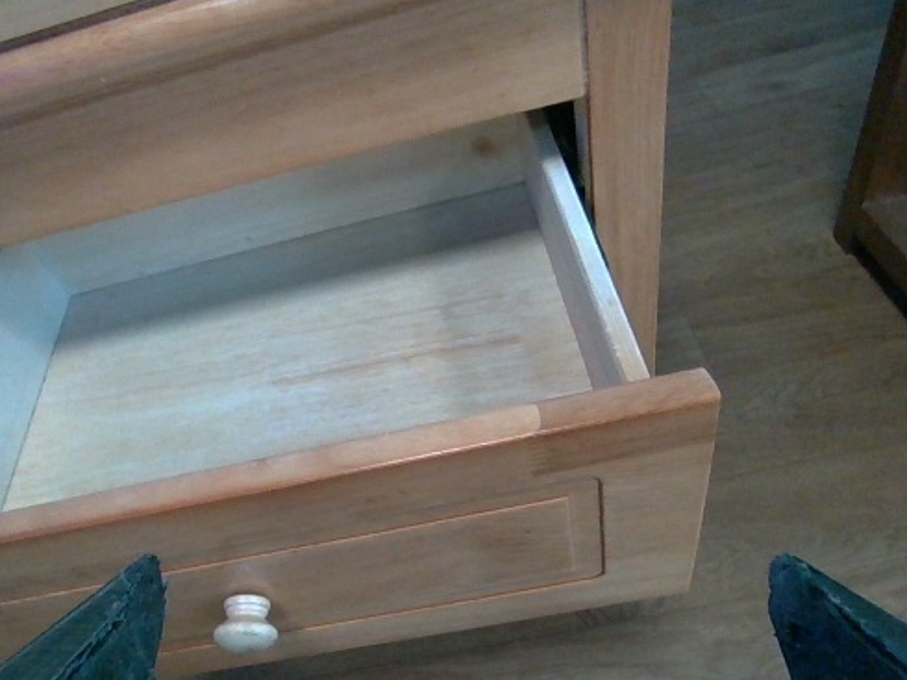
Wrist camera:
Input: Which half of the frame is the worse place to drop a tool that must not touch the round pale knob, left or right?
Output: left
Input: If the image were rotated by four quarter turns, would the round pale knob sit on the left or right?
Output: left
